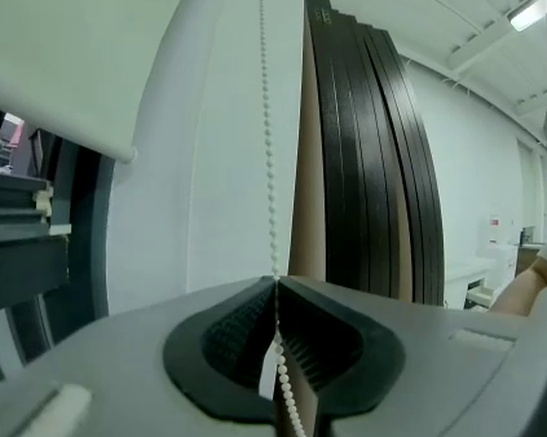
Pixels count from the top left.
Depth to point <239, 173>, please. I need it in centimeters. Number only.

23.6

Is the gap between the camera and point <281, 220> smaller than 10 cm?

nope

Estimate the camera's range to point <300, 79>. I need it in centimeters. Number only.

23.6

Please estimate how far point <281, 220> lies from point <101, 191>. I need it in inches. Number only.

9.4

